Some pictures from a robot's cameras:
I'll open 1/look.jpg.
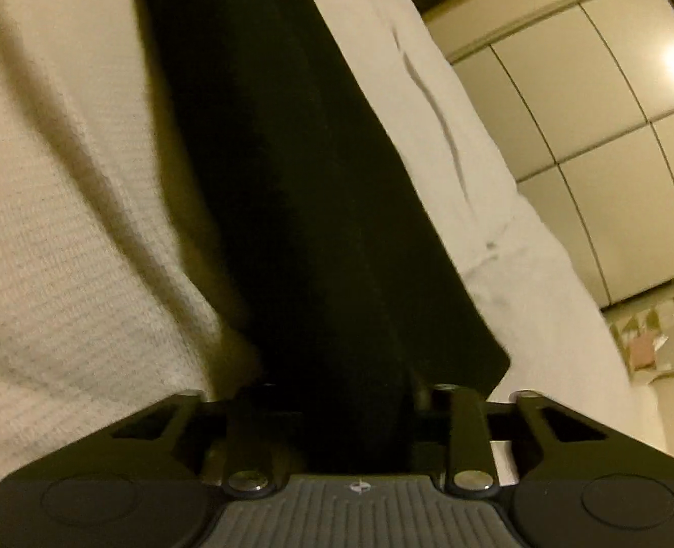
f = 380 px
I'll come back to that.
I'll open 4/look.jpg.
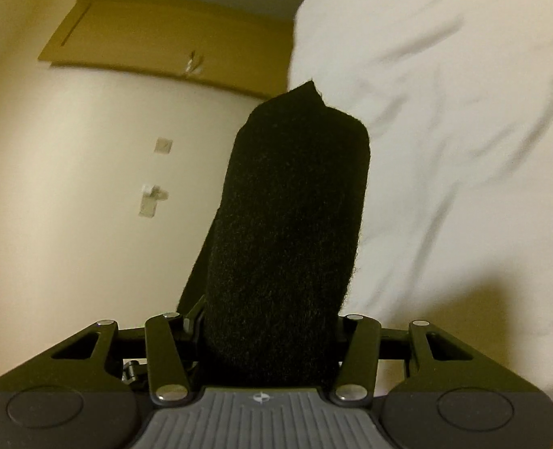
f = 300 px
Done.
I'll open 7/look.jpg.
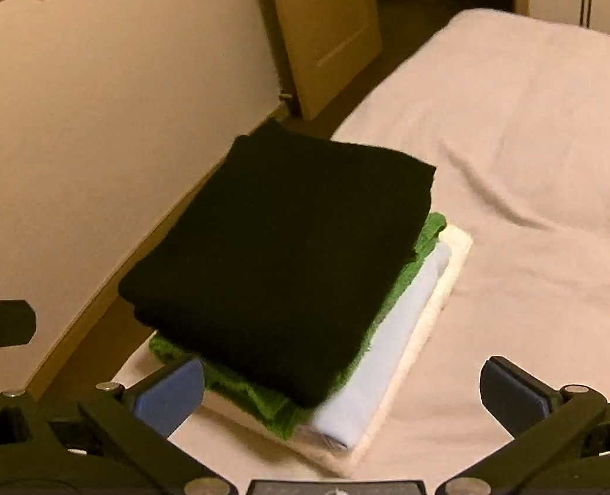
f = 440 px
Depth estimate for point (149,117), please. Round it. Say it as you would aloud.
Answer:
one hundred thirty-three centimetres
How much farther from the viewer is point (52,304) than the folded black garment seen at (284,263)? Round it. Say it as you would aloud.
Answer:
eighty-two centimetres
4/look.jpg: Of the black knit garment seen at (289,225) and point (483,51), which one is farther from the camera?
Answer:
point (483,51)
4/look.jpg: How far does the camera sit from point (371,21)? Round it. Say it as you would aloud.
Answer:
fifty-four centimetres
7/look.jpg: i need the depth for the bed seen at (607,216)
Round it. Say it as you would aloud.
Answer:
fifty-three centimetres
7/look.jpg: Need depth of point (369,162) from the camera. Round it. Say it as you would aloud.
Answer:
forty-four centimetres
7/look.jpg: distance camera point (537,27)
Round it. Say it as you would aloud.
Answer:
one hundred three centimetres
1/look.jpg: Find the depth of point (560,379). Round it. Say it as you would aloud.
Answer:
thirty-two centimetres
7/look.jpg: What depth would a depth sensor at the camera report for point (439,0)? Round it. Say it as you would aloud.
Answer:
two hundred seventy-nine centimetres
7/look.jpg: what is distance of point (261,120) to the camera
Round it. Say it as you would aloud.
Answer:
one hundred eighty-one centimetres
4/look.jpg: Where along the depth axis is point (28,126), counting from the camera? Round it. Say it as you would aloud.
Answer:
one hundred thirty-eight centimetres
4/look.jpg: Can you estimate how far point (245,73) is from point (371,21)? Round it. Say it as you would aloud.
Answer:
one hundred forty-six centimetres
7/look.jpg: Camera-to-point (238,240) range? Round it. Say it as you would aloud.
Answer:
forty centimetres
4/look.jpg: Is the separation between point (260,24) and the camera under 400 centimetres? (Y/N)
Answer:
Y
